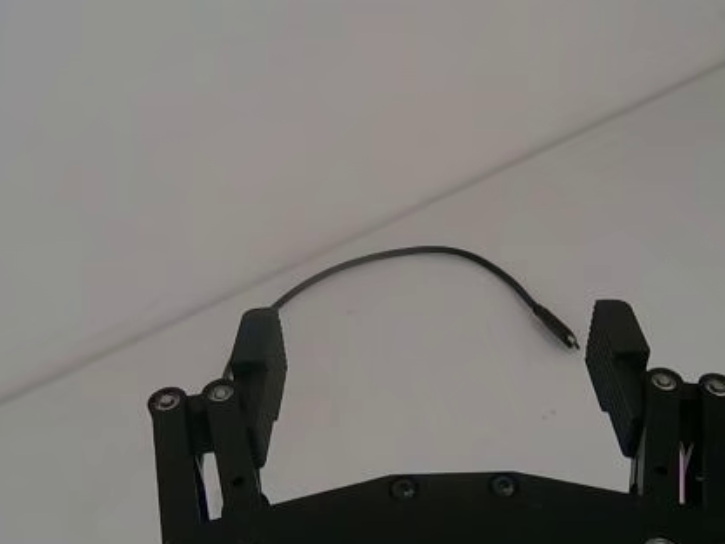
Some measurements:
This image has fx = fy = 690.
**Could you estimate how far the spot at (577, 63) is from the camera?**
62 cm.

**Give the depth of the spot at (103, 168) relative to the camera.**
45 cm.

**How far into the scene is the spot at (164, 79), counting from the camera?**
45 cm.

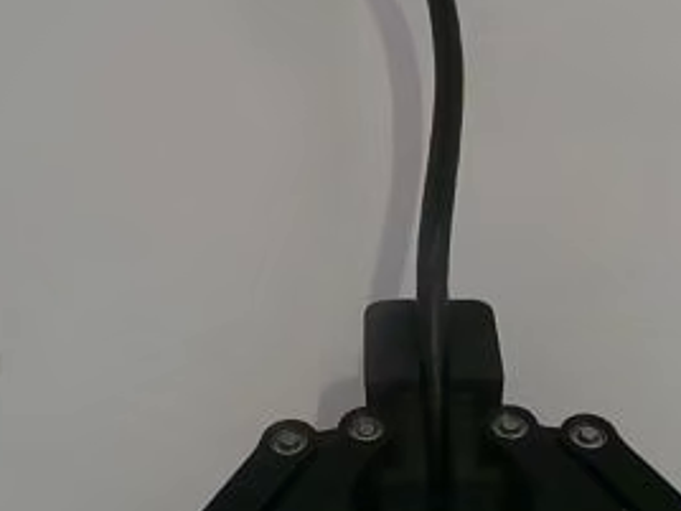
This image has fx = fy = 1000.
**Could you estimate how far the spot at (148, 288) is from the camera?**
24 cm.

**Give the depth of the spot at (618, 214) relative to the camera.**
21 cm.

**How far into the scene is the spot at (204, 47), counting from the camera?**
25 cm.

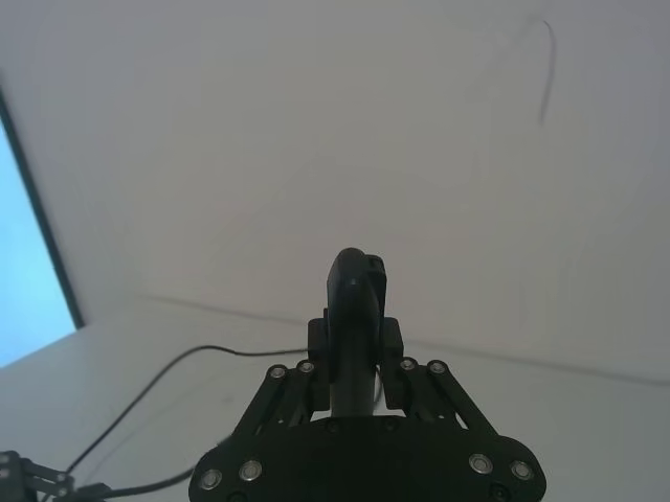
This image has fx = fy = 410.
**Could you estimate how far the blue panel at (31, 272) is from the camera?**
116 cm.

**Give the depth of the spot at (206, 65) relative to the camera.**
62 cm.

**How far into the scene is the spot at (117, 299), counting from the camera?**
99 cm.

